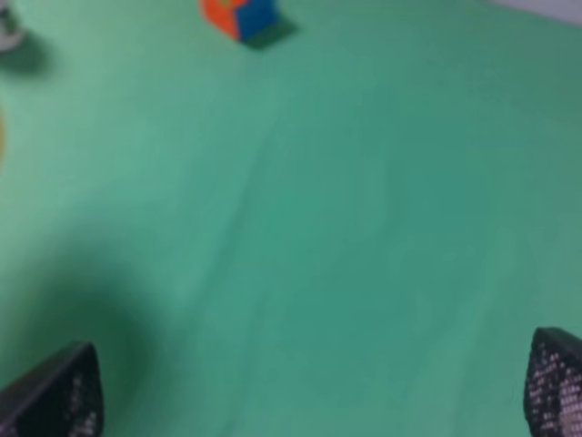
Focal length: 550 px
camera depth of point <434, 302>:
420 mm
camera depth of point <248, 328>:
406 mm
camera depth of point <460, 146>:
508 mm
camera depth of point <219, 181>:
482 mm
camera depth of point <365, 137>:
513 mm
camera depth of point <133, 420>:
369 mm
